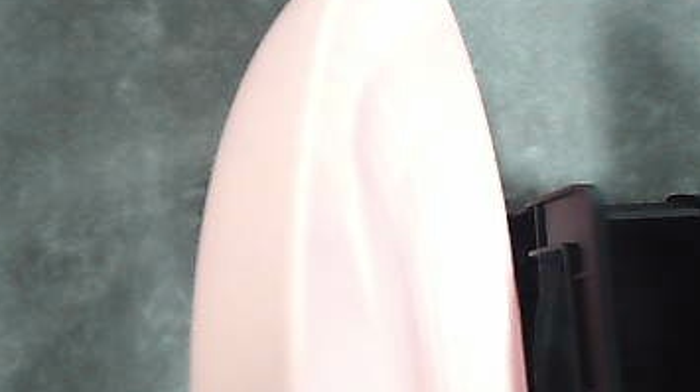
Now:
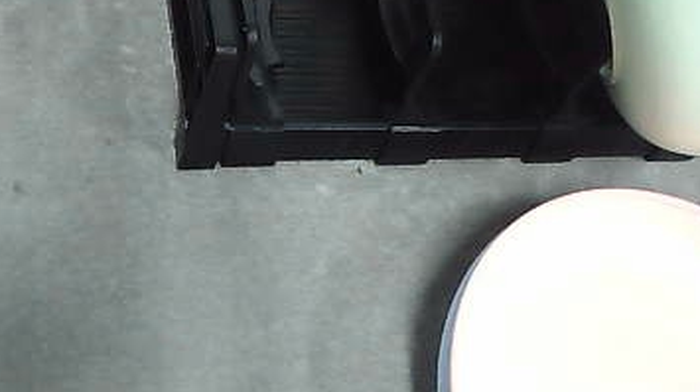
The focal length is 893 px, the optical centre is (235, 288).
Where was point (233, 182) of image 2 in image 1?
out of view
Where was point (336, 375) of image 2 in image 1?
out of view
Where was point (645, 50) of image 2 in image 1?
out of view
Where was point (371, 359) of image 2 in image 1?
out of view
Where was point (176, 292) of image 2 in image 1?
out of view
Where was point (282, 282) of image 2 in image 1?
out of view
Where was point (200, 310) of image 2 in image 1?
out of view
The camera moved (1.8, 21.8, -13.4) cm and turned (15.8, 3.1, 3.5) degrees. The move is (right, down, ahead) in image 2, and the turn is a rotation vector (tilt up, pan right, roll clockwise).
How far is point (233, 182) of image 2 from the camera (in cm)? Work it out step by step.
Same point in image 1: out of view, so can't triangulate
Depth by eye ≈ 37.4 cm
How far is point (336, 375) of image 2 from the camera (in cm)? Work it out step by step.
Same point in image 1: out of view, so can't triangulate
Depth by eye ≈ 35.0 cm
